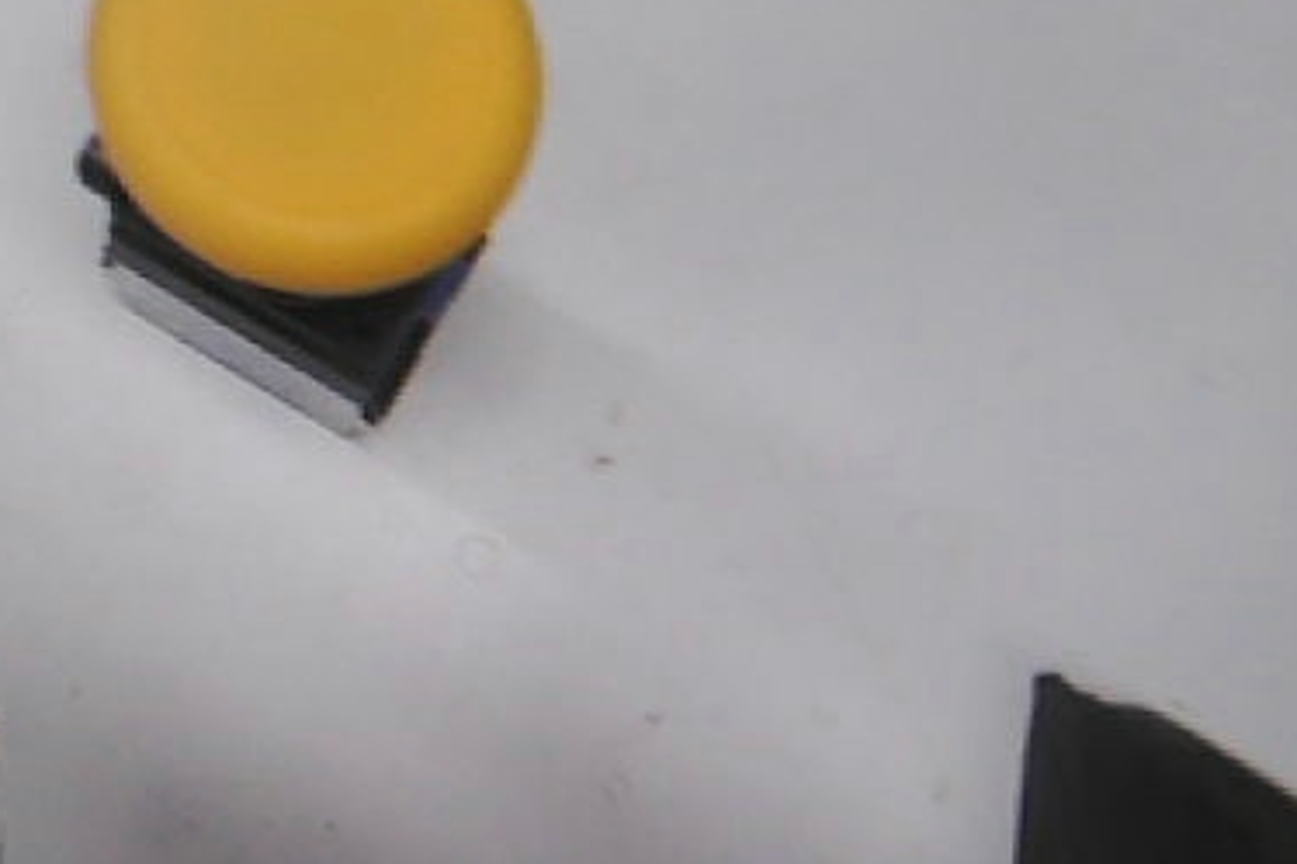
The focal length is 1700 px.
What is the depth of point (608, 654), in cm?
21.4
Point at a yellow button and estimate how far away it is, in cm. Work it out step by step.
Pixel: (317, 78)
Edge pixels: (91, 71), (539, 71)
Size in the image = 539 − 91 = 448 px
Real size ≈ 3.8 cm
Distance from the camera = focal length × real size / size in the image = 1700 × 3.8 / 448 = 14.4 cm
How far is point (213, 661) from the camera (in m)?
0.21
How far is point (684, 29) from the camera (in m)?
0.23
